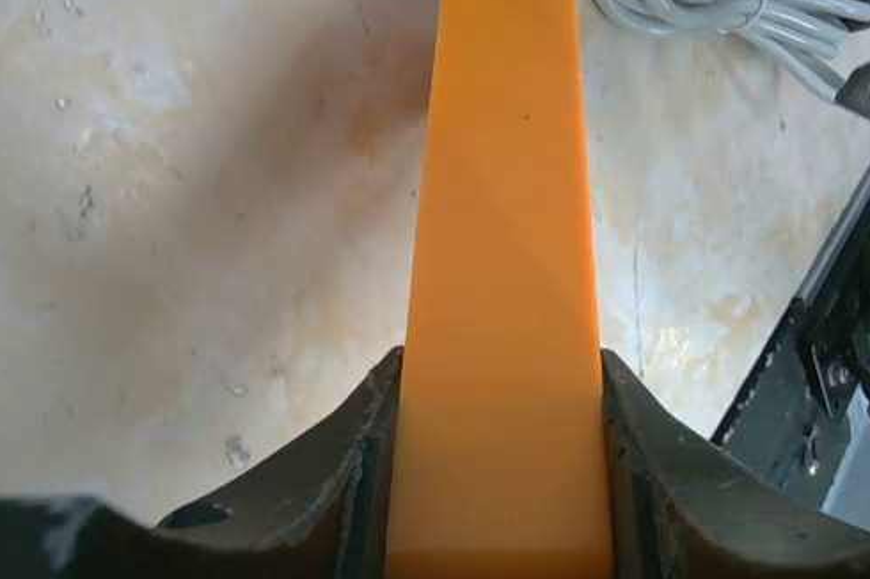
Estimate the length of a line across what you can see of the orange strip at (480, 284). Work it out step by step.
Actual size ≈ 2.9 cm
Opposite edges: (412, 284), (593, 284)
Size in pixels = 593 - 412 = 181 px
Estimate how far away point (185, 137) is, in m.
0.169
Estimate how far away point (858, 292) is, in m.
0.451
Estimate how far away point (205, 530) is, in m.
0.067
